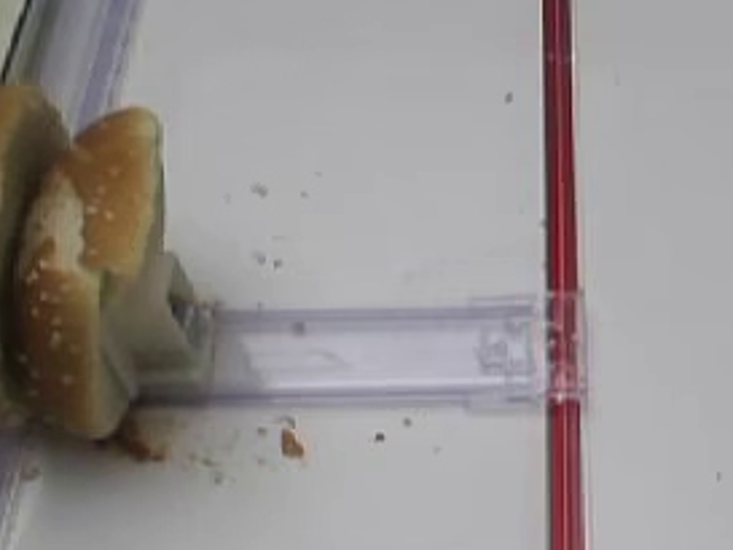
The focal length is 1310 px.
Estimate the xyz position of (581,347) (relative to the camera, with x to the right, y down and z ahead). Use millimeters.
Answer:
(66, 22, 400)

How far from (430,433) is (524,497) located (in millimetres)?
36

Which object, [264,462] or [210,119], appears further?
[210,119]

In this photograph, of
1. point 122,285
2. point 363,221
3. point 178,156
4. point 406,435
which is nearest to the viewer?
point 122,285

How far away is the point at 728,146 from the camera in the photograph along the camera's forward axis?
1.457ft

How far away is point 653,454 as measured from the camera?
373mm

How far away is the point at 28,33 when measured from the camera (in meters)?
0.500

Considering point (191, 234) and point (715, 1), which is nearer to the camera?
point (191, 234)

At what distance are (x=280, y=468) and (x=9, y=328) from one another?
8.5 centimetres

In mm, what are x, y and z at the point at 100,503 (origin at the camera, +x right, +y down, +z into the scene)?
(-75, 66, 389)

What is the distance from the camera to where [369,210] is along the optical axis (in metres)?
0.446

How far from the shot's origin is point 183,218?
0.454 m

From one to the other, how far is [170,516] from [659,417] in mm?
144

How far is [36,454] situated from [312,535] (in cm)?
8.7

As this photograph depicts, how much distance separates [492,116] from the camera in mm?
467

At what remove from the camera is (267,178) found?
1.510 ft

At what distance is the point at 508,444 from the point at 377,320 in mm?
62

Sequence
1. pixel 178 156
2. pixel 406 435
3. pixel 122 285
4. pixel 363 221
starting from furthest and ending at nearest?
pixel 178 156
pixel 363 221
pixel 406 435
pixel 122 285

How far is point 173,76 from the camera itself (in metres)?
0.497

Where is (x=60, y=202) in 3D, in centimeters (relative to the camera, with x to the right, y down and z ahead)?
(-7.6, -1.8, 35.2)

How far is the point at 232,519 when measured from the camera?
380 millimetres

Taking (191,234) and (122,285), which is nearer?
(122,285)

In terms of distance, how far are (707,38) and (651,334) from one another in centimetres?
13.7
